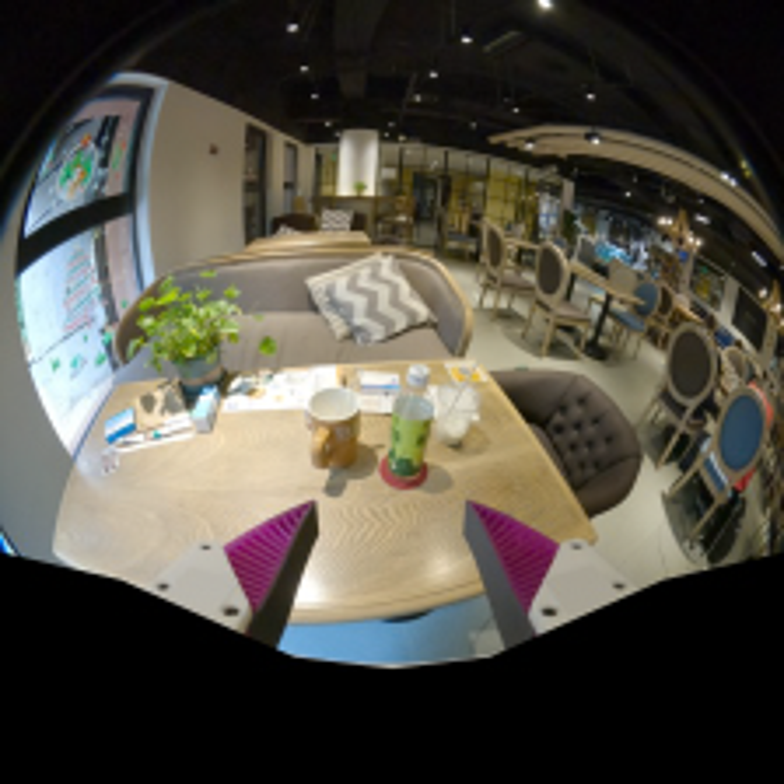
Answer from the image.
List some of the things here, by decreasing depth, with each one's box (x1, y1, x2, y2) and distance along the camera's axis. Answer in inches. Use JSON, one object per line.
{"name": "green potted plant", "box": [560, 210, 581, 248], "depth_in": 189.8}
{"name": "gray zigzag pillow", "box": [318, 210, 354, 231], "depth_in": 141.1}
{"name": "brown tufted armchair", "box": [273, 214, 318, 234], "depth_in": 139.9}
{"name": "gray sofa", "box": [116, 245, 472, 382], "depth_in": 56.1}
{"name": "gray zigzag pillow", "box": [326, 256, 438, 346], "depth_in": 54.5}
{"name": "brown tufted armchair", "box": [494, 371, 640, 518], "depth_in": 34.2}
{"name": "white paper sheet", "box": [220, 364, 340, 413], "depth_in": 28.3}
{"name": "white paper sheet", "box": [357, 392, 396, 413], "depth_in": 27.7}
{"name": "small blue box", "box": [192, 385, 220, 434], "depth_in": 22.4}
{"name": "green potted plant", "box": [126, 276, 276, 396], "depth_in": 21.9}
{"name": "orange and white mug", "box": [304, 388, 360, 469], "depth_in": 21.3}
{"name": "red round coaster", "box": [378, 458, 427, 490], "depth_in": 21.1}
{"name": "green bottle", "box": [388, 364, 434, 480], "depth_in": 17.3}

